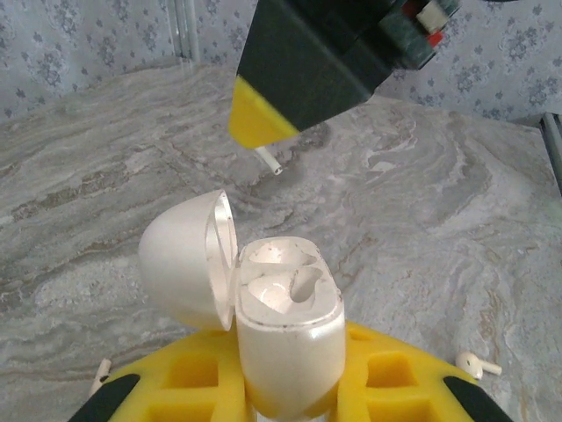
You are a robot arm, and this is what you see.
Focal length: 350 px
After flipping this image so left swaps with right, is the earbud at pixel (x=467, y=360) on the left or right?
left
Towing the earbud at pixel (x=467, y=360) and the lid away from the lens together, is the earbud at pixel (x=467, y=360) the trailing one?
no
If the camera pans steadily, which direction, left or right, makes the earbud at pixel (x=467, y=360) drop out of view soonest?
left
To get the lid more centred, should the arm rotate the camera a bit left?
yes
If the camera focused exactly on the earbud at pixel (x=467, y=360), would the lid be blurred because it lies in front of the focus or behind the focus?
in front of the focus
